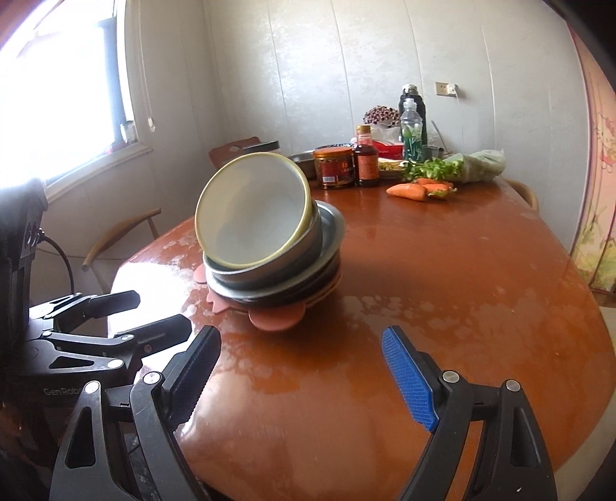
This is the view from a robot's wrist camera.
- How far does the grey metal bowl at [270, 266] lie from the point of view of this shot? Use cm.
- 17.6 cm
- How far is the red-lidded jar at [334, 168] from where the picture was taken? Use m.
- 0.536 m
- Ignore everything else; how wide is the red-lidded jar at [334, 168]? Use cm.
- 9.6 cm
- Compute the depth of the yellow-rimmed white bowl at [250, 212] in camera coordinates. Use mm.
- 222 mm
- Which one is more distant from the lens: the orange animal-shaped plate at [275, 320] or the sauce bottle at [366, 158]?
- the sauce bottle
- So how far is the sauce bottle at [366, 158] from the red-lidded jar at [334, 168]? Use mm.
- 81 mm
